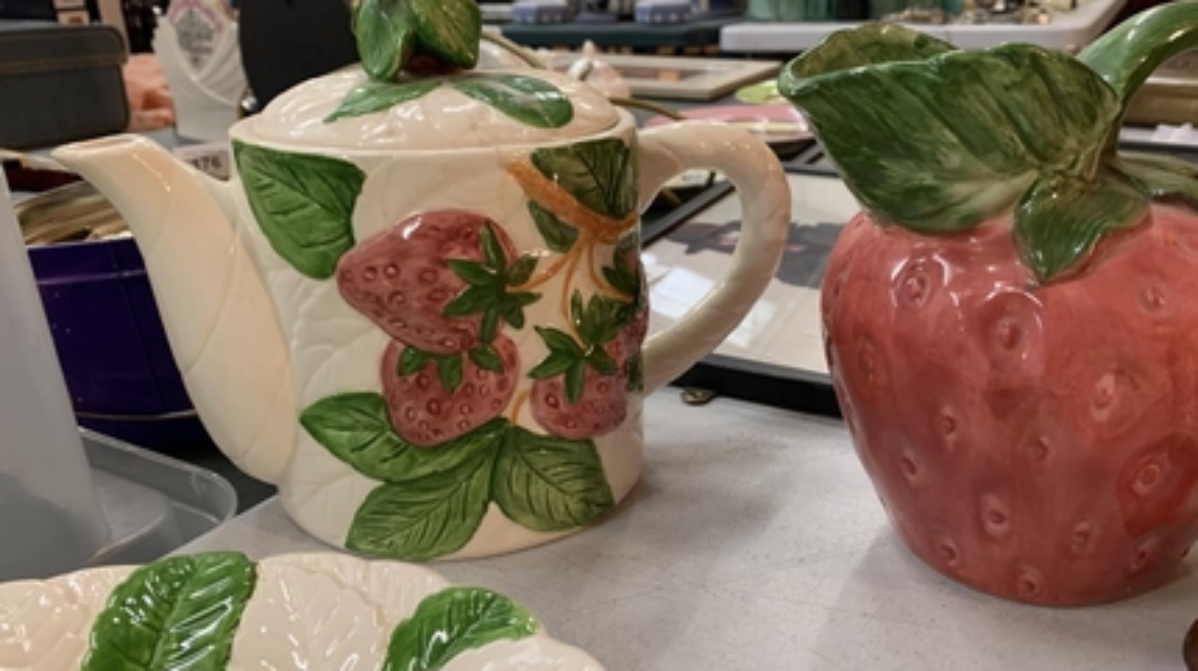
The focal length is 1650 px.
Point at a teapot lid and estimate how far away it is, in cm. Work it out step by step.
Pixel: (424, 76)
Edge pixels: (243, 121), (617, 107)
Size in the image = sqrt((617 - 243)^2 + (121 - 107)^2) = 374 px
Real size ≈ 12.3 cm
Distance = focal length * real size / size in the image = 1650 * 12.3 / 374 = 54.3 cm
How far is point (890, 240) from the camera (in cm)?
52.8
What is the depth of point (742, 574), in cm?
58.1
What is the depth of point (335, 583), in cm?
50.9
